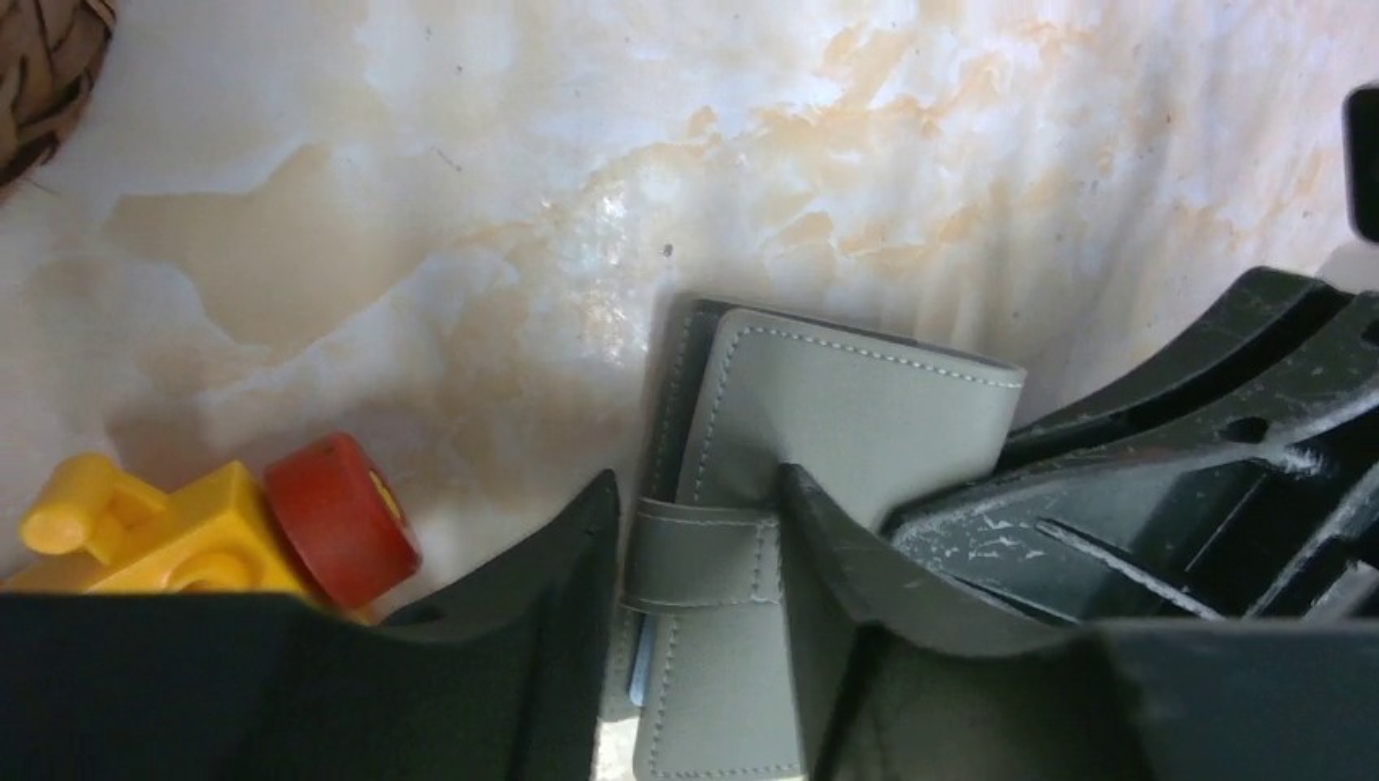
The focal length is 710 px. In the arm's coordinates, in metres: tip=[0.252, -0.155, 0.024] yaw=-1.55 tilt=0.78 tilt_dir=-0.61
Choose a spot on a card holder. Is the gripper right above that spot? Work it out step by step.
Card holder: at (874, 407)
Where the gripper would land: (701, 481)
Gap right in the image: about 0.034 m
Gap up in the image: about 0.015 m
Image right, in the arm's axes = (cos(yaw), sin(yaw)) = (cos(-1.55), sin(-1.55)) = (0.021, -1.000)
Image up, in the arm's axes = (-sin(yaw), cos(yaw)) = (1.000, 0.021)
Move = gap right * image right + gap up * image up = 0.034 * (0.021, -1.000) + 0.015 * (1.000, 0.021) = (0.016, -0.034) m
New position = tip + move = (0.252, -0.155) + (0.016, -0.034) = (0.268, -0.189) m
Length of the move = sqrt(0.016^2 + (-0.034)^2) = 0.038 m
Lined up (within 0.02 m)? 0.038 >= 0.02, so no
